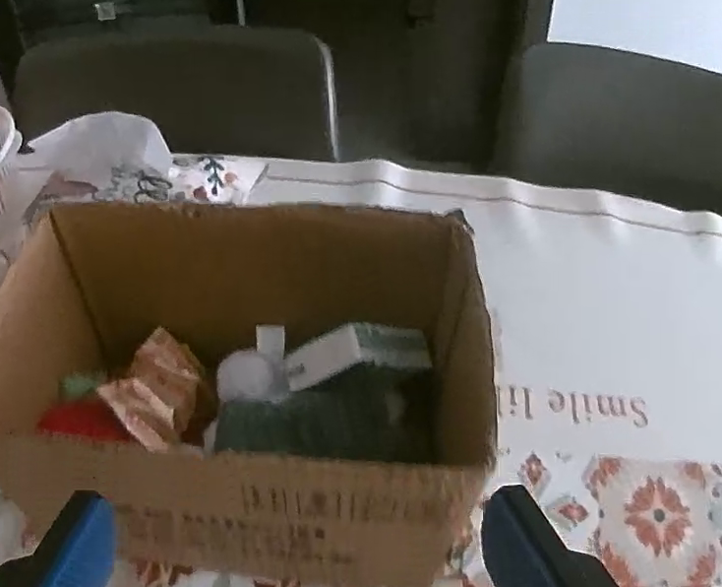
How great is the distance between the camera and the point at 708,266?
0.526 metres

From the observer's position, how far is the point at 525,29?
1252mm

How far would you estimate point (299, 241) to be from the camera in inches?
12.74

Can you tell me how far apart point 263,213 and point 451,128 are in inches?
59.56

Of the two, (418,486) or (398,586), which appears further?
(398,586)

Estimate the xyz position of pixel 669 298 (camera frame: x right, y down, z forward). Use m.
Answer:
(0.276, 0.001, 0.492)

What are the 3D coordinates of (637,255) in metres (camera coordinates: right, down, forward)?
(0.261, -0.038, 0.529)

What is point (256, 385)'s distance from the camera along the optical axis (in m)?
0.336

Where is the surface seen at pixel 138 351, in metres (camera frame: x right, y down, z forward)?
(-0.139, 0.035, 0.361)

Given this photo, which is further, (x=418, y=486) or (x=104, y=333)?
(x=104, y=333)

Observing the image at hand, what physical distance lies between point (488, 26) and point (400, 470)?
1.524 metres

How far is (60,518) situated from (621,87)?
0.662m

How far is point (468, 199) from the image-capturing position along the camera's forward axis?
56.8 cm

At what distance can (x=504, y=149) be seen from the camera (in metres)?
0.618

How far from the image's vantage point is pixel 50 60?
0.574 metres

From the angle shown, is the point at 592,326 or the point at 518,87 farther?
the point at 518,87

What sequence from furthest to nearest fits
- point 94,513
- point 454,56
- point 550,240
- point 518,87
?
point 454,56 > point 518,87 > point 550,240 > point 94,513

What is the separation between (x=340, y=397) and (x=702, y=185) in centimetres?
54.4

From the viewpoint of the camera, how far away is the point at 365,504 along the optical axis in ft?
0.741

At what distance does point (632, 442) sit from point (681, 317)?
0.147m

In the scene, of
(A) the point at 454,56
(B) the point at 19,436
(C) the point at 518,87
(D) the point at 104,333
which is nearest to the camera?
(B) the point at 19,436

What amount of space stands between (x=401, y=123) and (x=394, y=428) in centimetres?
169.8

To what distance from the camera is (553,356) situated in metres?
0.444
